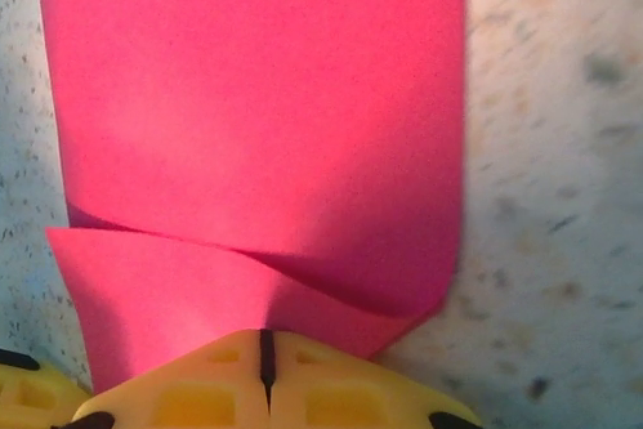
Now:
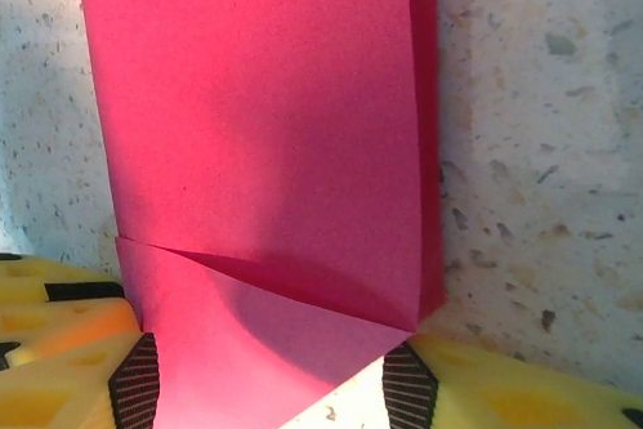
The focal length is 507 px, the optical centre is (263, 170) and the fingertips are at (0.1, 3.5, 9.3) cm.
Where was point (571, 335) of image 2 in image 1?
[564, 411]
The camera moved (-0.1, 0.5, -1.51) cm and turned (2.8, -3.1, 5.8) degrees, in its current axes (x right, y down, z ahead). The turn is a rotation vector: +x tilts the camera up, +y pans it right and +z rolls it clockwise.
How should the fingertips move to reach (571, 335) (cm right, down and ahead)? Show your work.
Match in image 1: (564, 411)
Lens distortion: small
Without the rotation = (564, 411) rotated by (-2.8, 3.1, -5.8) degrees = (636, 416)
Disparity in y = 416 - 335 = 81 px
Pixels from centre = 416 - 170 = 246 px
Depth = (focal length · move down - pixels from centre · move ahead) / disparity = (507 · 0.5 - 246 · (-1.51)) / 81 = (253.5 - (-371.46)) / 81 = 624.96 / 81 = 7.7 cm
Right of the camera = (x - centre x) · depth / focal length = (571 - 263) · 7.7 / 507 = 4.7 cm
Down from the camera = (y - centre y) · depth / focal length = (335 - 170) · 7.7 / 507 = 2.5 cm
From the fingertips = (right, down, depth) - fingertips = (4.7, 2.5, 7.7) - (0.1, 3.5, 9.3) = (4.6, -1.0, -1.6) cm
Between the fingers? maybe
